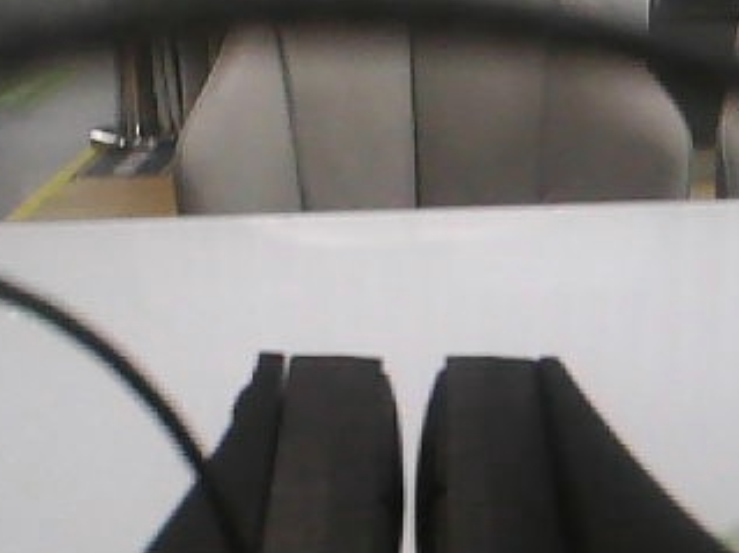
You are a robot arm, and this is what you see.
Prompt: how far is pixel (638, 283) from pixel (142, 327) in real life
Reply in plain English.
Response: Roughly 317 millimeters.

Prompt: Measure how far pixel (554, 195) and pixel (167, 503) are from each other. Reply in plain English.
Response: It's about 684 millimeters.

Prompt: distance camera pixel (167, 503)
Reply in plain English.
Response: It's 522 millimeters away.

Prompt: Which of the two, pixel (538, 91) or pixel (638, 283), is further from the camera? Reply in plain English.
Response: I think pixel (538, 91).

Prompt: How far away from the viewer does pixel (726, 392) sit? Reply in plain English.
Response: Estimated at 591 millimeters.

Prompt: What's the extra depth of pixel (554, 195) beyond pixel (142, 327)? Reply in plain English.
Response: 413 millimeters, approximately.

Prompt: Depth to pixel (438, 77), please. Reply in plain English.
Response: 1151 millimeters, roughly.

